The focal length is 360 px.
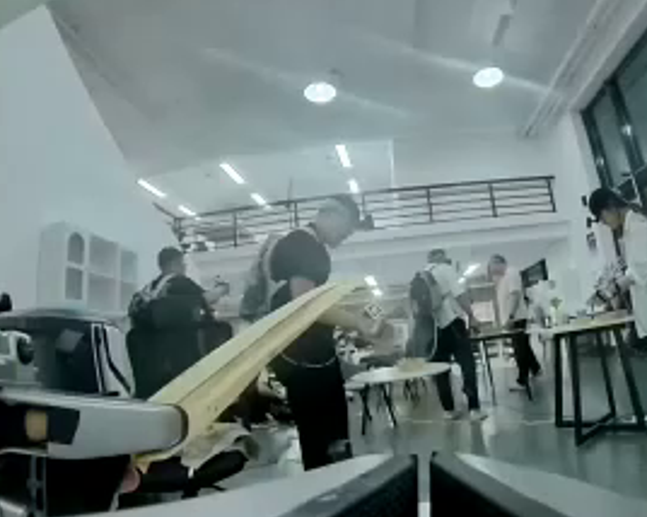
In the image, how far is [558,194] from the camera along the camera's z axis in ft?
19.662

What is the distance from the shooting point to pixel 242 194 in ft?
26.184

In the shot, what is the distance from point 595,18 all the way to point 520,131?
120.40 inches

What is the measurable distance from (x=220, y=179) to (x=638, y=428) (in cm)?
820.4

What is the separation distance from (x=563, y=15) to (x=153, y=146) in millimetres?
7601

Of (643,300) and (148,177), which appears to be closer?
(643,300)

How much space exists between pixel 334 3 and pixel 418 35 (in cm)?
133.5

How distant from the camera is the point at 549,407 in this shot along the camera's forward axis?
2636 mm

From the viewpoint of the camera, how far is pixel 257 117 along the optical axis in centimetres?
665.3

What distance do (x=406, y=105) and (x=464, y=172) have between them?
1725mm

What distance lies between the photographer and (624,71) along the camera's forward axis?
4062 mm

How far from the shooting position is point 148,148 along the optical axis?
731.3 centimetres

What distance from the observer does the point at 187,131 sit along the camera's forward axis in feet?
22.801

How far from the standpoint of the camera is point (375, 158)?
7.292 m

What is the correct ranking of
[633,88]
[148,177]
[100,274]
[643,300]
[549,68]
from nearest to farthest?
[643,300]
[100,274]
[633,88]
[549,68]
[148,177]

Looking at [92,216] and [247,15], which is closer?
[92,216]

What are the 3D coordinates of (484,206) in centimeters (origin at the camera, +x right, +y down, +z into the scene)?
(298.5, -102.3, 641.5)

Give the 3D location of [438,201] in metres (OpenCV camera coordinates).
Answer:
(2.131, -1.103, 6.657)

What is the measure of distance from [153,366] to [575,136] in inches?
265.89

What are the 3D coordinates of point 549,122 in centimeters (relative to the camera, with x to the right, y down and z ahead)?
(425.6, -277.9, 600.0)

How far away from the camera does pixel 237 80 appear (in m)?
5.905

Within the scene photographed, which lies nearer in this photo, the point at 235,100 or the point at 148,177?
the point at 235,100

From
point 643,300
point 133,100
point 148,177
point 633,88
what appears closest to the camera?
point 643,300
